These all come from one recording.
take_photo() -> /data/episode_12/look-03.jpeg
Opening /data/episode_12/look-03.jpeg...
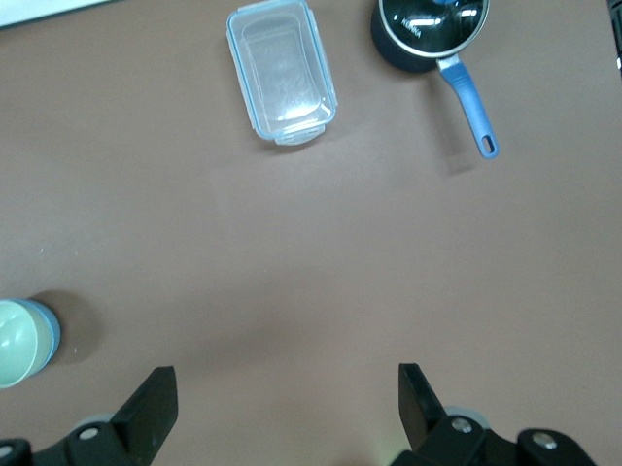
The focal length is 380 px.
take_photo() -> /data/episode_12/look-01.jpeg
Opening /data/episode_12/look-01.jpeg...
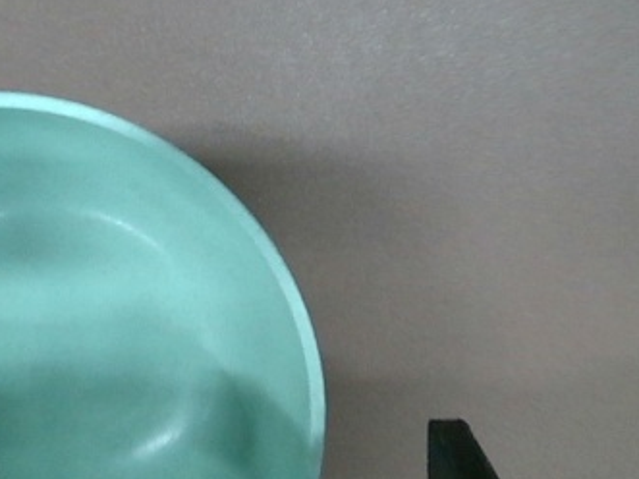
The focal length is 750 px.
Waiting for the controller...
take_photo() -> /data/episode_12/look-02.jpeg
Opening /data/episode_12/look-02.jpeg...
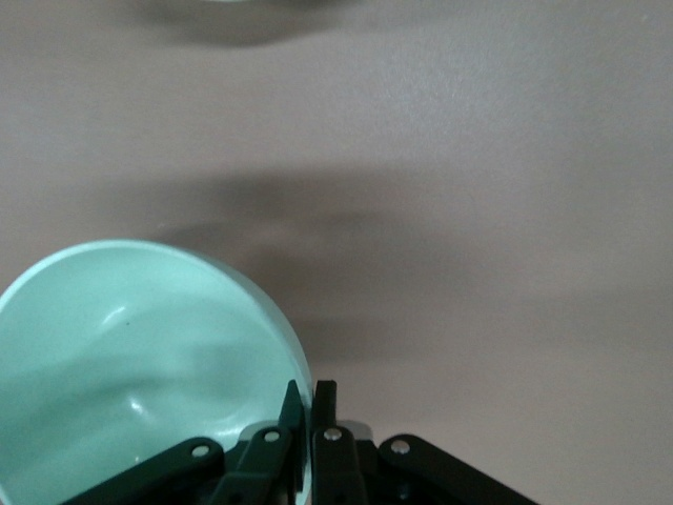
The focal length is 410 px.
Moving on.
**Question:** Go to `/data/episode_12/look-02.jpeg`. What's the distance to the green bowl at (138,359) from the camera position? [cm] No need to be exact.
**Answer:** 20 cm

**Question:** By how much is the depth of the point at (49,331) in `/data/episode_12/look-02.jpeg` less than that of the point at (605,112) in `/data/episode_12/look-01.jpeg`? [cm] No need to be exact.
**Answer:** 3 cm

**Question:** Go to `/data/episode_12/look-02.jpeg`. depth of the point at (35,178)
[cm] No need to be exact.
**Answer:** 22 cm

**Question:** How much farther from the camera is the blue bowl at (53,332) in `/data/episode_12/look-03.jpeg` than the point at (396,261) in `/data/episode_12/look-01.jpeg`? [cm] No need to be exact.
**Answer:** 42 cm

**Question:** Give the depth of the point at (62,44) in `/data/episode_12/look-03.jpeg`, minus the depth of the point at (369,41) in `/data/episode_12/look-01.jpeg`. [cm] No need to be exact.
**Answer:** 44 cm

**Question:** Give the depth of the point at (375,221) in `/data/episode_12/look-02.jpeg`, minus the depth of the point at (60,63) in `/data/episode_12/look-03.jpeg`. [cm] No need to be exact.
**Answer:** -41 cm

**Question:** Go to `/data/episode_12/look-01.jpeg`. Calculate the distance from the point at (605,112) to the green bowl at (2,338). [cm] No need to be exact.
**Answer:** 17 cm

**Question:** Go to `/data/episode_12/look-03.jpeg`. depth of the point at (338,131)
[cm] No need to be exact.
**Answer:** 65 cm

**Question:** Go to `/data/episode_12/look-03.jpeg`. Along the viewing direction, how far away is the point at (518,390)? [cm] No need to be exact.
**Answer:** 69 cm

